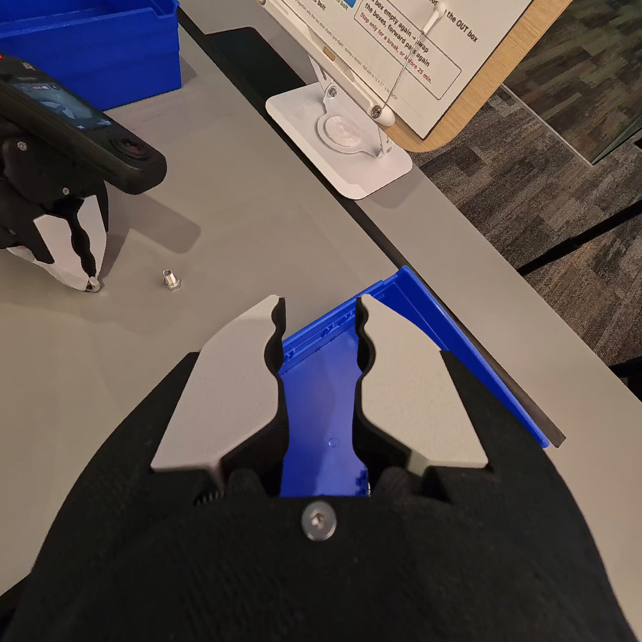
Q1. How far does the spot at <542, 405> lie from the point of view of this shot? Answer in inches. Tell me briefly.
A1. In camera coordinates, the spot at <542, 405> has a depth of 15.9 inches.

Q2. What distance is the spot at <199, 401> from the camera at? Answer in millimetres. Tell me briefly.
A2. The camera is separated from the spot at <199, 401> by 78 millimetres.

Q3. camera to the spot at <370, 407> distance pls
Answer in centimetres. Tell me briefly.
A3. The distance between the lens and the spot at <370, 407> is 7.6 centimetres.

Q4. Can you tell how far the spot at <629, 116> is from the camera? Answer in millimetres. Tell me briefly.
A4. The spot at <629, 116> is at a depth of 2391 millimetres.

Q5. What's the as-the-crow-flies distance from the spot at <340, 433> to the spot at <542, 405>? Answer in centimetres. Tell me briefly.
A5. Going straight from the spot at <340, 433> to the spot at <542, 405> covers 29.3 centimetres.

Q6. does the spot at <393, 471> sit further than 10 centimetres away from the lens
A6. no

